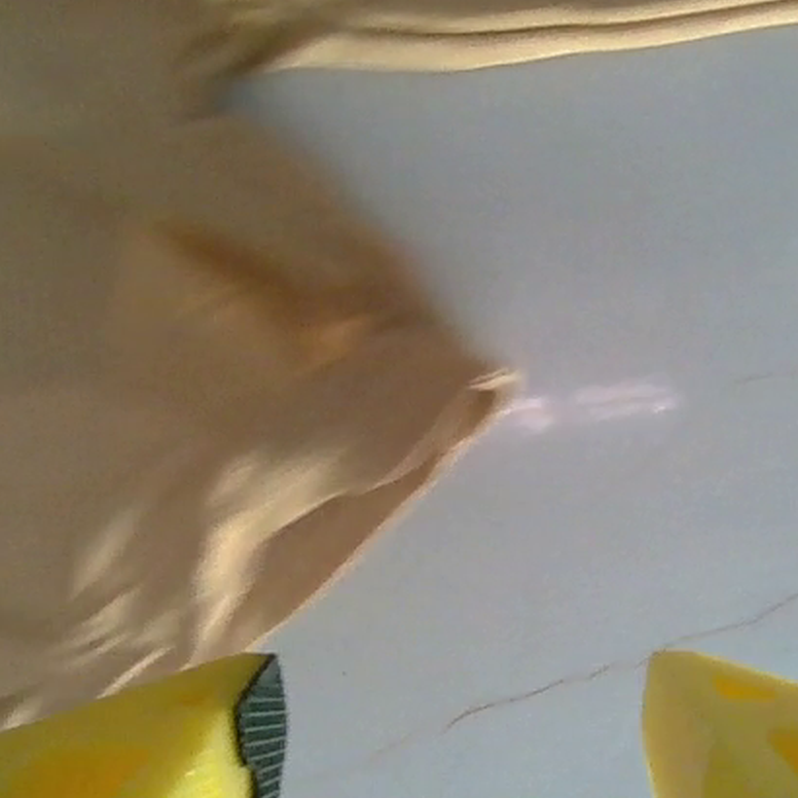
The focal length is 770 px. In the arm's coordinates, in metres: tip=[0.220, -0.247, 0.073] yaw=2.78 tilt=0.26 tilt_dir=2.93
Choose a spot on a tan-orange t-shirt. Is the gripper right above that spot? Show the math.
Tan-orange t-shirt: at (117, 427)
Where the gripper would land: (381, 472)
Error right in the picture ≈ -0.044 m
Error up in the picture ≈ 0.015 m
Picture right, in the arm's axes = (cos(yaw), sin(yaw)) = (cos(2.78), sin(2.78)) = (-0.935, 0.354)
Picture up, in the arm's axes = (-sin(yaw), cos(yaw)) = (-0.354, -0.935)
Move = error right × picture right + error up × picture up = -0.044 × (-0.935, 0.354) + 0.015 × (-0.354, -0.935) = (0.036, -0.030) m
Target = tip + move = (0.220, -0.247) + (0.036, -0.030) = (0.256, -0.277) m
Length of the move = √(0.036² + (-0.030)²) = 0.047 m
Lined up (within 0.02 m)? 0.047 ≥ 0.02, so no
